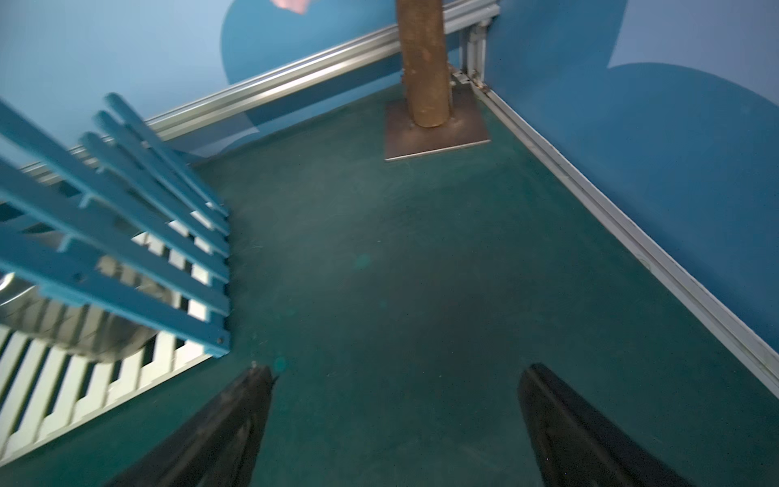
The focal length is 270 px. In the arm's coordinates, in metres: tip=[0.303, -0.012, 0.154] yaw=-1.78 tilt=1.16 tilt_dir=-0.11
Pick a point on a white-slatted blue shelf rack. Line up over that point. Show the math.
White-slatted blue shelf rack: pixel (142, 186)
Going straight down, the gripper lands at: (431, 431)
Error right in the image ≈ -0.232 m
Error up in the image ≈ 0.158 m
Image right, in the arm's axes = (cos(yaw), sin(yaw)) = (cos(-1.78), sin(-1.78)) = (-0.208, -0.978)
Image up, in the arm's axes = (-sin(yaw), cos(yaw)) = (0.978, -0.208)
Move = error right × image right + error up × image up = -0.232 × (-0.208, -0.978) + 0.158 × (0.978, -0.208) = (0.203, 0.194) m
Goal = tip + move = (0.303, -0.012) + (0.203, 0.194) = (0.506, 0.182) m
Distance to move = √(0.203² + 0.194²) = 0.281 m
Lined up before the move (within 0.02 m)? 0.281 ≥ 0.02, so no
